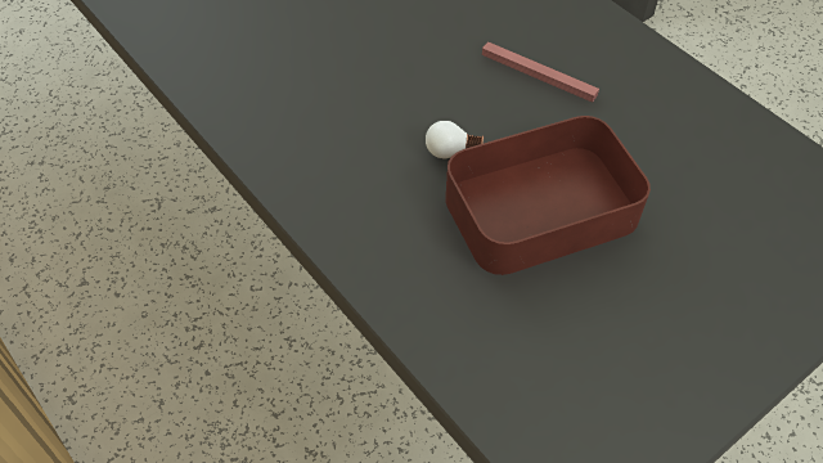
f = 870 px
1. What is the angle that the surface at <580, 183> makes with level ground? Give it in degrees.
0 degrees
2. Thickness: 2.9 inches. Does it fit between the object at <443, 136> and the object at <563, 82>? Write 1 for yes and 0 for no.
1
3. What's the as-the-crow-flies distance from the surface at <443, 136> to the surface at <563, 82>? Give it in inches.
6.9 inches
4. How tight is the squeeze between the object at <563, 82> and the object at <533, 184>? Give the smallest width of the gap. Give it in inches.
2.8 inches
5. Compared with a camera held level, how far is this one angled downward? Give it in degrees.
53 degrees
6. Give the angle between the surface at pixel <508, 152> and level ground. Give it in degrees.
90 degrees
